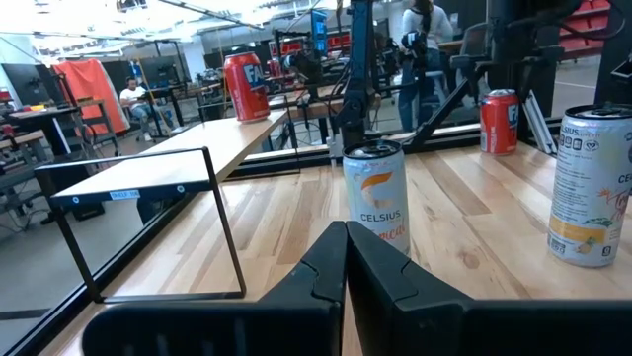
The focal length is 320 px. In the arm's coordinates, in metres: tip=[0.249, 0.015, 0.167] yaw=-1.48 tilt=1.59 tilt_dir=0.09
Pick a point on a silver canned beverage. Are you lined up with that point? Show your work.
Silver canned beverage: pixel (373, 157)
Going straight down, the gripper lands: below the picture
Error right in the picture ≈ 0.034 m
Error up in the picture ≈ 0.173 m
Picture right, in the arm's axes = (cos(yaw), sin(yaw)) = (cos(-1.48), sin(-1.48)) = (0.091, -0.996)
Picture up, in the arm's axes = (-sin(yaw), cos(yaw)) = (0.996, 0.091)
Move = error right × picture right + error up × picture up = 0.034 × (0.091, -0.996) + 0.173 × (0.996, 0.091) = (0.175, -0.018) m
Goal = tip + move = (0.249, 0.015) + (0.175, -0.018) = (0.424, -0.003) m
Length of the move = √(0.175² + (-0.018)²) = 0.176 m
Lined up (within 0.02 m)? 0.176 ≥ 0.02, so no
